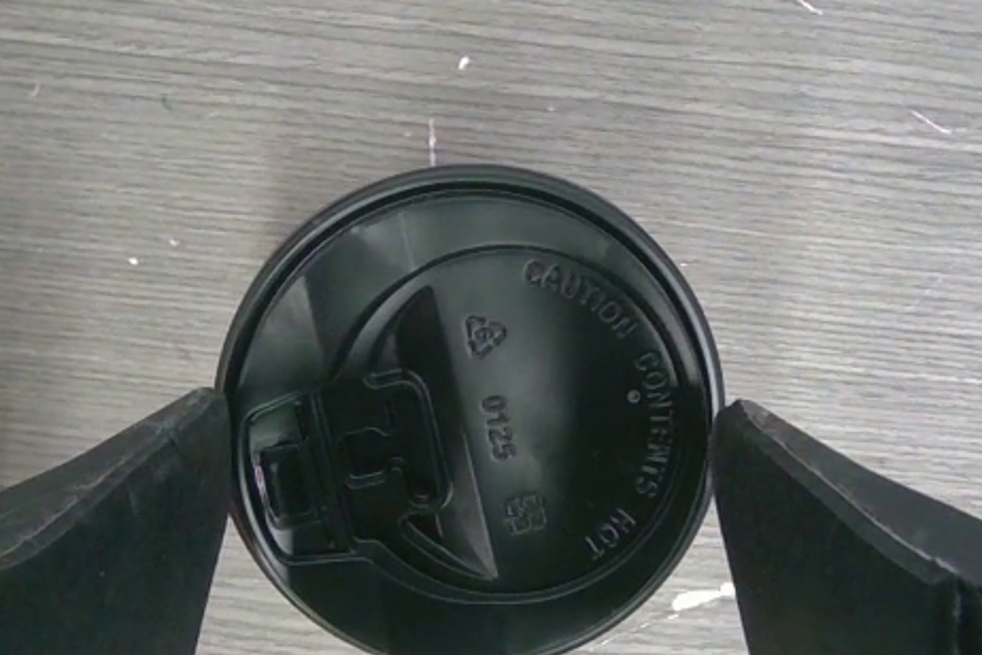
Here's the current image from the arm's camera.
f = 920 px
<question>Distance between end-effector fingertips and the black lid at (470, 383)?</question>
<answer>0.9 cm.</answer>
